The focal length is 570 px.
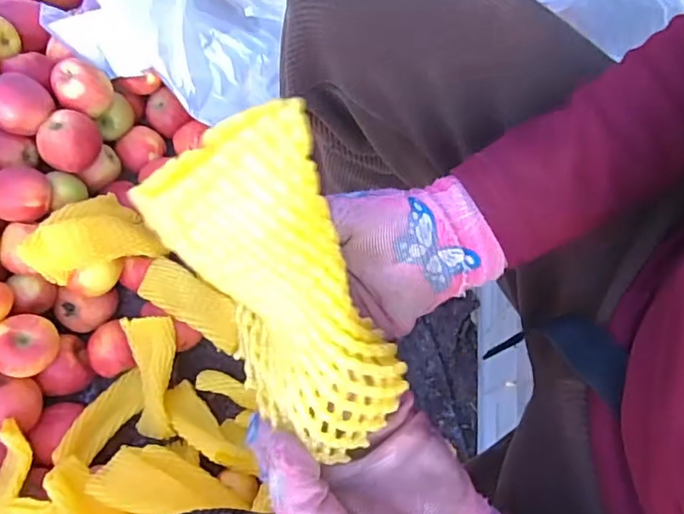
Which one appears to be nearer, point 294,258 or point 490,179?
point 294,258

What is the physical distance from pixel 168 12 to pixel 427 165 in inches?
17.93

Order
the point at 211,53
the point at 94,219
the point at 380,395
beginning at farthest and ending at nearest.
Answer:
the point at 211,53 → the point at 94,219 → the point at 380,395

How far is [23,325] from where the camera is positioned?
648mm

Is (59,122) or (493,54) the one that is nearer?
(493,54)

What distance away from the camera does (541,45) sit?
36.5 centimetres

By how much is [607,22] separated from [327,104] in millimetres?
356

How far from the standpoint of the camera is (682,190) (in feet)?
1.096

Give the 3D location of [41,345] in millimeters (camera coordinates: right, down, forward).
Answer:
(-341, 101, 651)

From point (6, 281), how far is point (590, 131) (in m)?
0.658

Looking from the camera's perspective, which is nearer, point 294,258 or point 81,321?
point 294,258

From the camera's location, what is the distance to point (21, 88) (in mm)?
680

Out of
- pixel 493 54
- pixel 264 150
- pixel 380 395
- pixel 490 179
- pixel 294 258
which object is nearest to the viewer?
pixel 264 150

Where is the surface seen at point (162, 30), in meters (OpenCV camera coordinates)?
(-0.217, -0.274, 0.694)

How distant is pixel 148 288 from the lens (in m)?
0.705

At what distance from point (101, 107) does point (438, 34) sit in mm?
528

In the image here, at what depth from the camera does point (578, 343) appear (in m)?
0.324

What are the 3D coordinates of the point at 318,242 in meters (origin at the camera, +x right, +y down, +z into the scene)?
(-0.008, -0.005, 0.205)

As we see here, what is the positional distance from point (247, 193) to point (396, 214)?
131 millimetres

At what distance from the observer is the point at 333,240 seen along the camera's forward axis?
0.211 meters

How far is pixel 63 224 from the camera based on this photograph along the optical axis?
65.8cm

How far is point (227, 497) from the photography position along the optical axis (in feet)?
2.127

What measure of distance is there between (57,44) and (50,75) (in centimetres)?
5.7
